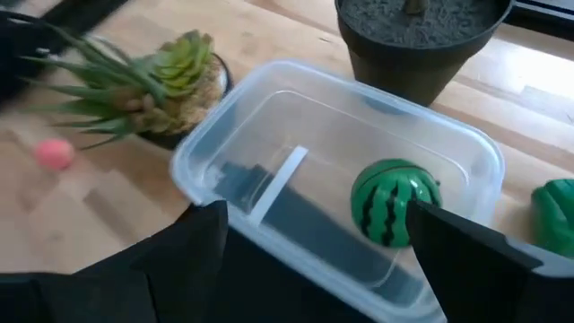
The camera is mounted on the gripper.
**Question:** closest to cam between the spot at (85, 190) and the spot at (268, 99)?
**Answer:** the spot at (268, 99)

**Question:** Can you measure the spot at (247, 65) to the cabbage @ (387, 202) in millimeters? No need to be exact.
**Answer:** cabbage not found

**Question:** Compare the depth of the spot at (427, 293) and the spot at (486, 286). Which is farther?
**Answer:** the spot at (427, 293)

